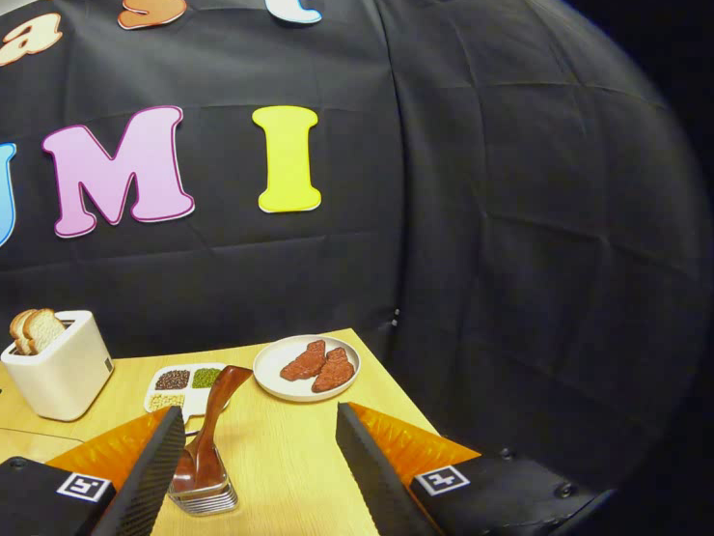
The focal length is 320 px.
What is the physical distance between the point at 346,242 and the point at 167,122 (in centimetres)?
58.1

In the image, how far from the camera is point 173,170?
57.7cm

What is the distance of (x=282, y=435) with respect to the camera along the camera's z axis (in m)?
0.385

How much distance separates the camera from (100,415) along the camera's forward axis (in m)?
0.337

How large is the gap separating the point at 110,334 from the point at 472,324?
0.947 metres

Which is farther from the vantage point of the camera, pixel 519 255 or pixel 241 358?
pixel 519 255

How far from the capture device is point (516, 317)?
676 mm

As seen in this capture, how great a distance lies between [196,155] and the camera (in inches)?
23.49

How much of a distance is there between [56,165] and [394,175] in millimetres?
903

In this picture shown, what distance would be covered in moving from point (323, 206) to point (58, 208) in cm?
67.1

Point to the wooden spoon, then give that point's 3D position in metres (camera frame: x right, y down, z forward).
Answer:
(214, 420), at (-0.137, 0.186, 0.265)

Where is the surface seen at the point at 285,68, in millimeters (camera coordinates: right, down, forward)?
(-135, -597, 646)

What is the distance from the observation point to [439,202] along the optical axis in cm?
82.8

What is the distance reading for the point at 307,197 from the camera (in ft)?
2.500

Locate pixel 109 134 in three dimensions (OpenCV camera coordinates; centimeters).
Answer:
(-52.4, -36.2, 47.2)

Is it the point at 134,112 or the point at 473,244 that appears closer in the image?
the point at 134,112

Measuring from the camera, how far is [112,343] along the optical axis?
0.585m

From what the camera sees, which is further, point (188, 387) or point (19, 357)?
point (188, 387)
